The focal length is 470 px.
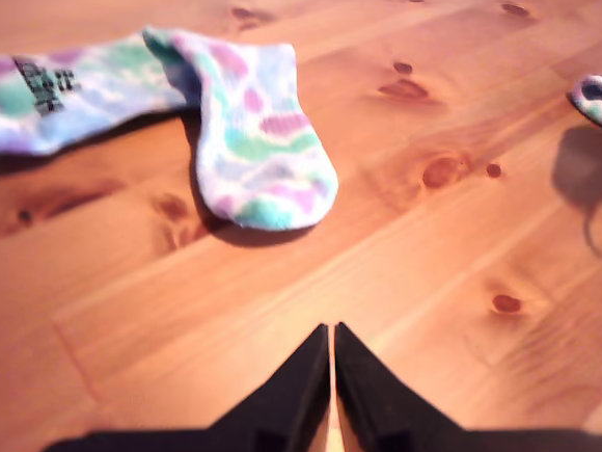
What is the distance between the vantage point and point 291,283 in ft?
0.797

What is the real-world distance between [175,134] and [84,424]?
16.5cm

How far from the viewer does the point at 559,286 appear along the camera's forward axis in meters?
0.274

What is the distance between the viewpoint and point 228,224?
25.6 cm

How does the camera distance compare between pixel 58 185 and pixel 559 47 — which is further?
pixel 559 47

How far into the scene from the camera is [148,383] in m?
0.203

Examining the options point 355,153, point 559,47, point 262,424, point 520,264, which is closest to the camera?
point 262,424

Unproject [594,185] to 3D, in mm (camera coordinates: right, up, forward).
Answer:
(211, 29, 332)

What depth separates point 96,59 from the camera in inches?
11.44

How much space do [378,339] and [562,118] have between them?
261 mm

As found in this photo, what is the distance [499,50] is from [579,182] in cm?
14.9

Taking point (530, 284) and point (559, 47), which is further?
point (559, 47)

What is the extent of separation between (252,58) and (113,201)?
12.4 cm

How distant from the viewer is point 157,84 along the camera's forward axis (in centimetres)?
29.0

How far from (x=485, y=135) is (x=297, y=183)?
16.9cm

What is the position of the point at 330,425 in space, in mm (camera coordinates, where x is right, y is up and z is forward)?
(13, -89, 206)

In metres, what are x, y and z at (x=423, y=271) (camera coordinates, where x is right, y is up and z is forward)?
(0.069, -0.026, 0.262)

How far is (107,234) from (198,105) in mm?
100

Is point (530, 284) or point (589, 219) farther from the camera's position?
point (589, 219)

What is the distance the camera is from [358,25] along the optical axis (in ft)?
1.279

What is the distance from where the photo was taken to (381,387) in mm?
92

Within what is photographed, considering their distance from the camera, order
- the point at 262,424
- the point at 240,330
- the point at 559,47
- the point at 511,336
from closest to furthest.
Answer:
the point at 262,424
the point at 240,330
the point at 511,336
the point at 559,47

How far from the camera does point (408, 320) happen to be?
0.243 meters
